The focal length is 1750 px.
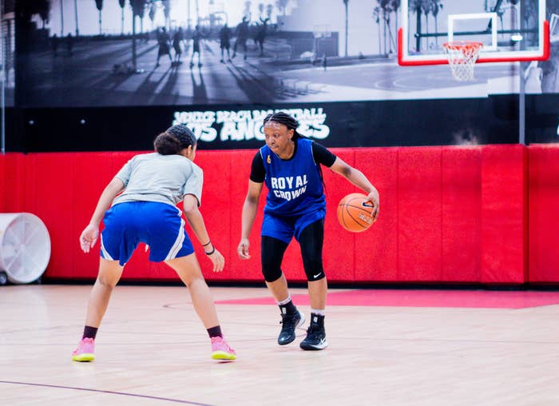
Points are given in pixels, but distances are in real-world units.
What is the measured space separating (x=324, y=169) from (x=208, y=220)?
2.22 m

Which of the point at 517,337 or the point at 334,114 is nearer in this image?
the point at 517,337

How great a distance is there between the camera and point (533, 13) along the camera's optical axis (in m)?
23.7

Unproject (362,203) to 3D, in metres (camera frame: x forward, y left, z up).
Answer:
(13.66, -0.65, 0.00)

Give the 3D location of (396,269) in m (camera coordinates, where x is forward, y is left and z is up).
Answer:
(25.57, -1.71, -0.98)

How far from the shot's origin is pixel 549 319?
16.5m

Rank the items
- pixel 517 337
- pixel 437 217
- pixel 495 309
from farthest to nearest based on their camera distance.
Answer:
pixel 437 217, pixel 495 309, pixel 517 337

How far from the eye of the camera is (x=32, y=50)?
30.0 m

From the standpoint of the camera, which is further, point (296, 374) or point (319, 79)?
point (319, 79)

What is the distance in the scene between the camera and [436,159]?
25323 mm

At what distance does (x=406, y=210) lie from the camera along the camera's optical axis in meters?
25.5

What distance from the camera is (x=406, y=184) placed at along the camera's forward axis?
25.5 metres

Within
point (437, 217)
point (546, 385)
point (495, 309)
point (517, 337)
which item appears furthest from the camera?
point (437, 217)

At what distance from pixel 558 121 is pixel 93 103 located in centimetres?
817

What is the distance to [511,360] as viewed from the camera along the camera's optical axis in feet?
36.0

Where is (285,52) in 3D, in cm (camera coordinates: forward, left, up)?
(2800, -10, 241)

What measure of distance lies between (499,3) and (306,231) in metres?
13.4

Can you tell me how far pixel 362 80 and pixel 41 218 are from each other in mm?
5743

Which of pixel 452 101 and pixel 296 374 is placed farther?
pixel 452 101

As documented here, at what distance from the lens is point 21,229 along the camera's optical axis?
2731cm

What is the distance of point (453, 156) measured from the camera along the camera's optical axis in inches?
994

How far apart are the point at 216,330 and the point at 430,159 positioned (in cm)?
1484

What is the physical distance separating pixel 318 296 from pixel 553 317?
514 centimetres
